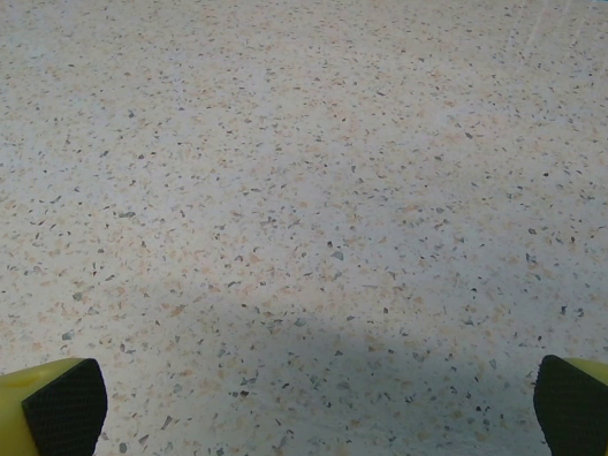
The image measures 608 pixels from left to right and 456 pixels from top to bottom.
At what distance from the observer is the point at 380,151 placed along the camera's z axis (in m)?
0.237

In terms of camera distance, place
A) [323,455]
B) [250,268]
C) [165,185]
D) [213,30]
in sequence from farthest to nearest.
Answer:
[213,30] → [165,185] → [250,268] → [323,455]

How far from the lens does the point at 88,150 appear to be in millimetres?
241

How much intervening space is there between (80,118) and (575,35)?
0.328 meters

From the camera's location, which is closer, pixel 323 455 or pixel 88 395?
pixel 88 395

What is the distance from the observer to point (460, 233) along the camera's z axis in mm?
205

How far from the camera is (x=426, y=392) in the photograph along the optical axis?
0.538 ft

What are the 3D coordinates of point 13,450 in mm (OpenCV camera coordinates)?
(-44, 34, 69)

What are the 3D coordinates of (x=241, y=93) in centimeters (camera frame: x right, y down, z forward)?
(-3.8, -8.0, 26.8)

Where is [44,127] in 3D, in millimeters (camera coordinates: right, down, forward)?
(-146, -57, 253)

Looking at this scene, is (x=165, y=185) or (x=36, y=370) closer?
(x=36, y=370)

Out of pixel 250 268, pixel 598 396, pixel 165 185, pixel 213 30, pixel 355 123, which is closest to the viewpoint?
pixel 598 396

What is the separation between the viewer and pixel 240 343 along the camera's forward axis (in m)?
0.176

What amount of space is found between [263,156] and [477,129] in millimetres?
119

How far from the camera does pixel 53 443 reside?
3.11 inches

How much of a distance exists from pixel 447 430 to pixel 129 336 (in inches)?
4.85

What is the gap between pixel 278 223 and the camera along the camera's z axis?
21.0 cm

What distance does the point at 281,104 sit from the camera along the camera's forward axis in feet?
0.859

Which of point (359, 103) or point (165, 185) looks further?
point (359, 103)

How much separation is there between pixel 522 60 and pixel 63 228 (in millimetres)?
287

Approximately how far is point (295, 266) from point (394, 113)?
11.6 cm

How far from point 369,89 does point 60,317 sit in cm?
20.1

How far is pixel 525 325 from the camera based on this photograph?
17.8 cm
